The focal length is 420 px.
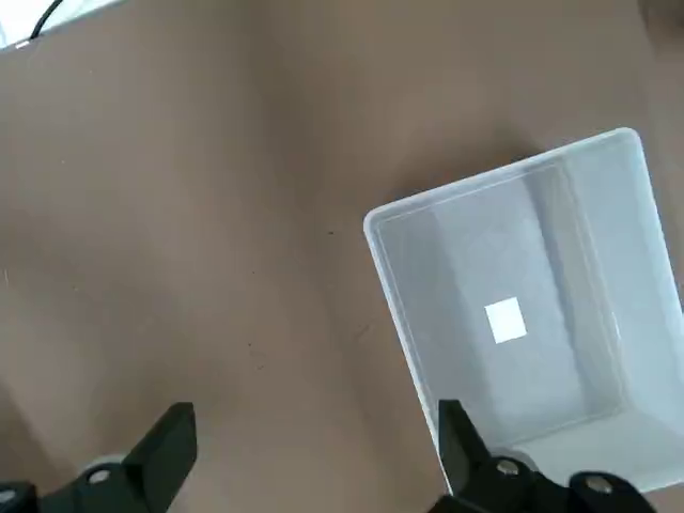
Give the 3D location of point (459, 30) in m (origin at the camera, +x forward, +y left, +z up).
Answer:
(0.425, -0.120, 0.236)

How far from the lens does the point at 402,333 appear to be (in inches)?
14.17

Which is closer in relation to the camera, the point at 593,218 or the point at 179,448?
the point at 179,448

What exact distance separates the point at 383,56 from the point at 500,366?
0.360 meters

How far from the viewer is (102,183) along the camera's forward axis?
1.470 ft

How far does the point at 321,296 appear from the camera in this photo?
459 millimetres

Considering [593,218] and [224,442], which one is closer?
[593,218]

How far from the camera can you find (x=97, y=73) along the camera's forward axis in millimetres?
435

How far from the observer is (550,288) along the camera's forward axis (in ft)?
1.482

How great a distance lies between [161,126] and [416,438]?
448mm

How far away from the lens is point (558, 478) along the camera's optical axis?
41.3 centimetres

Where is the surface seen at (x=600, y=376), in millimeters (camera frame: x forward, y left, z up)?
(462, -289, -134)

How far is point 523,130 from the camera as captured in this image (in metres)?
0.436

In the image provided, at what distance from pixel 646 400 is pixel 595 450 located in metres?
0.078

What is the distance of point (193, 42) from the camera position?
430 mm

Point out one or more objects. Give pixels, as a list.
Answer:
- clear box (525, 310)

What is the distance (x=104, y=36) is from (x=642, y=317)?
0.617m

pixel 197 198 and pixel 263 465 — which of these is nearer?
pixel 197 198
